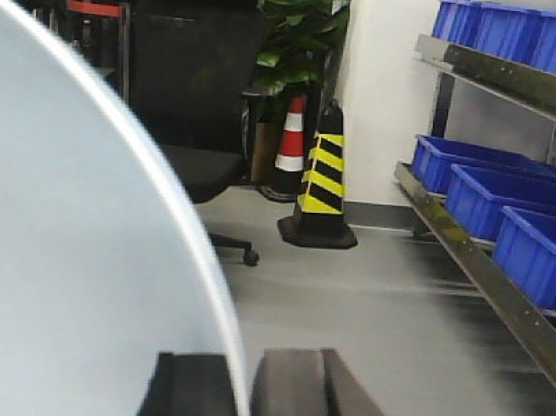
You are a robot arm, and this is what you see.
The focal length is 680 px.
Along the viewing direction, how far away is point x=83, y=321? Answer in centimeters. 14.5 centimeters
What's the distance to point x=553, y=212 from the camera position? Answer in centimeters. 202.8 centimeters
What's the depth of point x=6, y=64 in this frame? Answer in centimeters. 11.7 centimeters
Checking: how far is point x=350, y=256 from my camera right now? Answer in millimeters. 2954 millimeters
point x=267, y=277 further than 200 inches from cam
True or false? false
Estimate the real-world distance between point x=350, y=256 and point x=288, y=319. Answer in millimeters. 700 millimeters
